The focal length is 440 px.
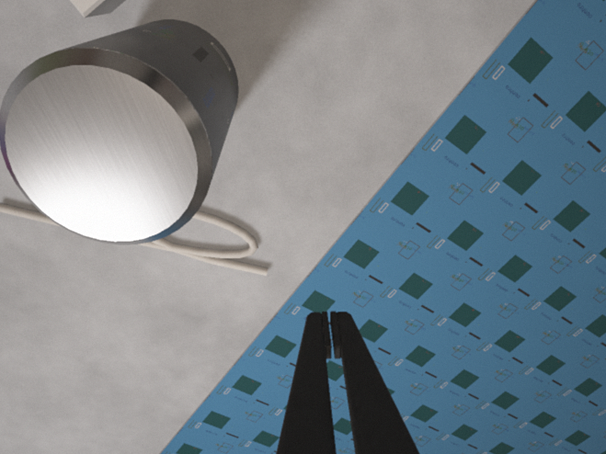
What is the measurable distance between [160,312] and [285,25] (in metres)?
0.214

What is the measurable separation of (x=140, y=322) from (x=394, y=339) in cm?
118.6

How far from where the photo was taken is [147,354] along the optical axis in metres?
0.340

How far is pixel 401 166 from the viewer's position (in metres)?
1.109

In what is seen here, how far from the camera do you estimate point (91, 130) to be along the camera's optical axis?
13.2 cm

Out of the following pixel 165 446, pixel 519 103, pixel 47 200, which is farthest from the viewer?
pixel 519 103

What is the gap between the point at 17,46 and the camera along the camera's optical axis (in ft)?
0.755

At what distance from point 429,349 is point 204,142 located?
4.687 feet

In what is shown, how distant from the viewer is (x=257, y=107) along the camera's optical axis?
25.2 cm

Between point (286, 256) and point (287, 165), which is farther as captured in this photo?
point (286, 256)

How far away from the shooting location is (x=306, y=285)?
1.275 m

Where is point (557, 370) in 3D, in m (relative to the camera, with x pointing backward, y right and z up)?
(-1.507, 0.878, -0.496)

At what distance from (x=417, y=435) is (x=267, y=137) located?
167.5 cm

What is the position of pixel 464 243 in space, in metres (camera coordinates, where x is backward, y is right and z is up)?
(-1.231, 0.456, -0.045)

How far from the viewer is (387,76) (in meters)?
0.248

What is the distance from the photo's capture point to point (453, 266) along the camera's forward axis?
1.269 m

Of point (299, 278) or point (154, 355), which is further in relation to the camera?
point (154, 355)
